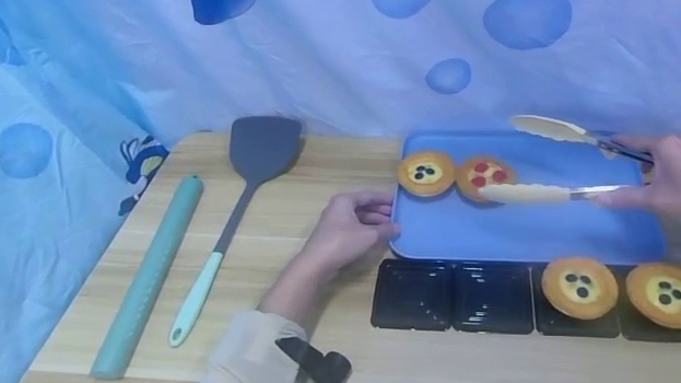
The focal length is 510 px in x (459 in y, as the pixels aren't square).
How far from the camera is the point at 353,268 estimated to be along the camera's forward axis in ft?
1.880

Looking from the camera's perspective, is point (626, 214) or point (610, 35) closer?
point (610, 35)

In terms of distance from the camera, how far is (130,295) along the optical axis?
0.584 meters

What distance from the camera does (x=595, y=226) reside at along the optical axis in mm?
559

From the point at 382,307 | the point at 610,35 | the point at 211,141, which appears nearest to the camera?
the point at 610,35

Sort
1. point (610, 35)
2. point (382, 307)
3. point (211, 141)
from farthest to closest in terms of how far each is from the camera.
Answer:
point (211, 141)
point (382, 307)
point (610, 35)

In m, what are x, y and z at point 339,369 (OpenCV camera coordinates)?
(0.002, 0.177, 0.494)

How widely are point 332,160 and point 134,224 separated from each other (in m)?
0.250

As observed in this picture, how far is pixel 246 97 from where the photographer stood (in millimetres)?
692

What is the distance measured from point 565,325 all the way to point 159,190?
20.51 inches

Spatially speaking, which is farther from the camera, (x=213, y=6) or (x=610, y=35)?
(x=213, y=6)

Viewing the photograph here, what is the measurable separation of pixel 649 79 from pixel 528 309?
301 millimetres

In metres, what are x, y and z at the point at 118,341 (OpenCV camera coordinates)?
(-0.203, 0.153, 0.549)

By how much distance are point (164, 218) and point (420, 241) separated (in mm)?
301

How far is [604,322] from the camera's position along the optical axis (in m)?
0.486

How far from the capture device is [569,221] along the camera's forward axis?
1.873 ft

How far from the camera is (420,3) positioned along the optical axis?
0.504m

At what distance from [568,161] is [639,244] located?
0.457 ft

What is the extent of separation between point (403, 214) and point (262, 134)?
229 millimetres

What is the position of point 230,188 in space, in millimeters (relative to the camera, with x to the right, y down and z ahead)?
(-136, -6, 687)

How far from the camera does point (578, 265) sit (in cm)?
49.2

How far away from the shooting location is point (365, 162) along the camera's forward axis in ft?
2.246
